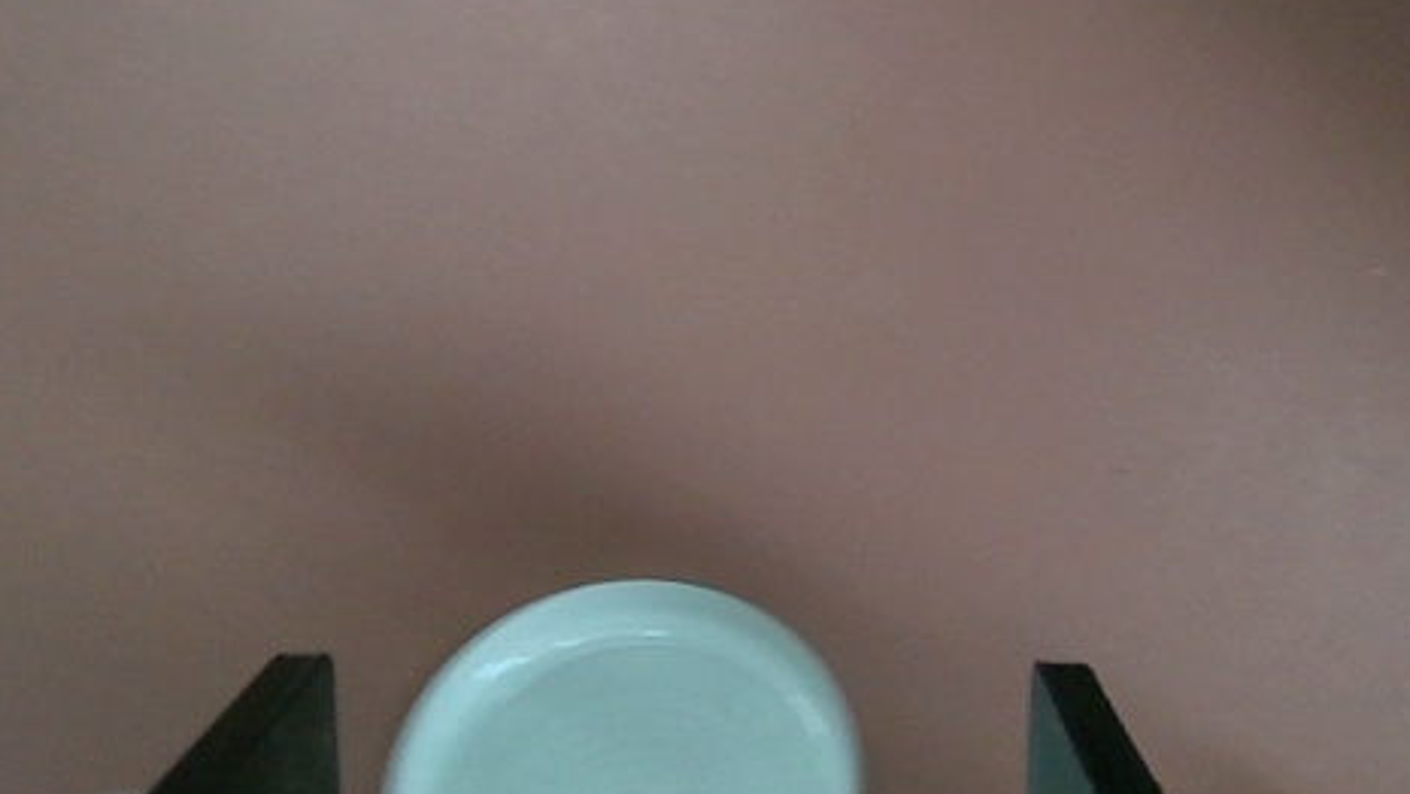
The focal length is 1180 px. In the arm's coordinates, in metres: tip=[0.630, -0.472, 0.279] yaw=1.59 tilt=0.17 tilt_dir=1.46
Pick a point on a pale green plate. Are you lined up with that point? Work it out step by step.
Pale green plate: at (623, 774)
Spot straight below the gripper: (606, 325)
Offset right in the image ≈ -0.001 m
Offset up in the image ≈ -0.168 m
Image right, in the arm's axes = (cos(yaw), sin(yaw)) = (cos(1.59), sin(1.59)) = (-0.019, 1.000)
Image up, in the arm's axes = (-sin(yaw), cos(yaw)) = (-1.000, -0.019)
Move = offset right × image right + offset up × image up = -0.001 × (-0.019, 1.000) + (-0.168) × (-1.000, -0.019) = (0.168, 0.002) m
New position = tip + move = (0.630, -0.472) + (0.168, 0.002) = (0.798, -0.470) m
Length of the move = √(0.168² + 0.002²) = 0.168 m
Lined up (within 0.02 m)? 0.168 ≥ 0.02, so no
